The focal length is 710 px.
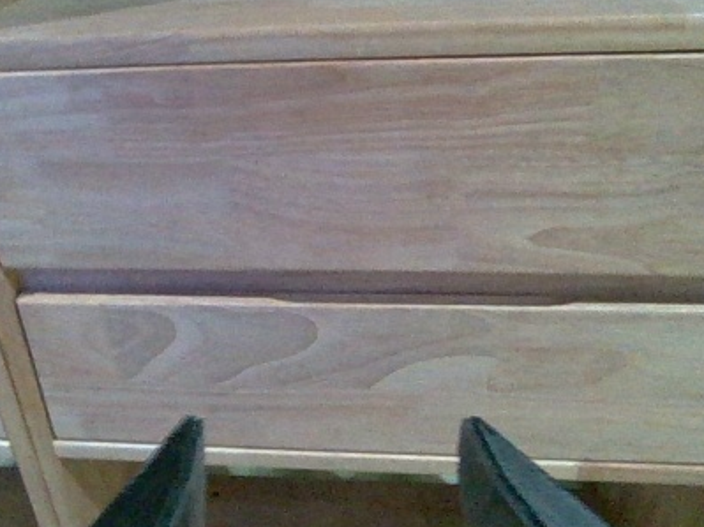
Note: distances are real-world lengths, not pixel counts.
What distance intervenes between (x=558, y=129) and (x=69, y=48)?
26.4 centimetres

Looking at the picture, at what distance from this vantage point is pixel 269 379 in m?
0.482

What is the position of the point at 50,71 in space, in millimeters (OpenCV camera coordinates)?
(-166, -106, 373)

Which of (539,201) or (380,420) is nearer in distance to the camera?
(539,201)

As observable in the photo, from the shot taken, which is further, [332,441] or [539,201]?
[332,441]

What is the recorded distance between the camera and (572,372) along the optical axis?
18.58 inches

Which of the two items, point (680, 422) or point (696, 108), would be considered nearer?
point (696, 108)

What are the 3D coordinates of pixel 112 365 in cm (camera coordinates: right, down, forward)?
(-17.0, 7.2, 48.0)

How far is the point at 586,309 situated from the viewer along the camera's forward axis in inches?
17.59

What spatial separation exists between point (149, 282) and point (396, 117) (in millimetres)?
195

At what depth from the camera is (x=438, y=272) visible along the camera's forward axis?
1.445 ft

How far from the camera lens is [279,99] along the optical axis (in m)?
0.376

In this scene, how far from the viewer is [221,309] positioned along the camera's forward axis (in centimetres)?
45.2

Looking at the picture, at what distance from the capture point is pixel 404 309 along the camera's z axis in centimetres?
45.0

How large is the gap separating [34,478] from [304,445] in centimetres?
22.4

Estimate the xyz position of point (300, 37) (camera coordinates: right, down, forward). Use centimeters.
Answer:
(-2.7, -11.5, 36.1)

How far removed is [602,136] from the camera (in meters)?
0.385

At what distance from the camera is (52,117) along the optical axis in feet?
1.259

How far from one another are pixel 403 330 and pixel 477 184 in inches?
4.35

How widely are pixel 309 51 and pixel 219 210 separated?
0.353 feet

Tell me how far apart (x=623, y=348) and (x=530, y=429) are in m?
0.086
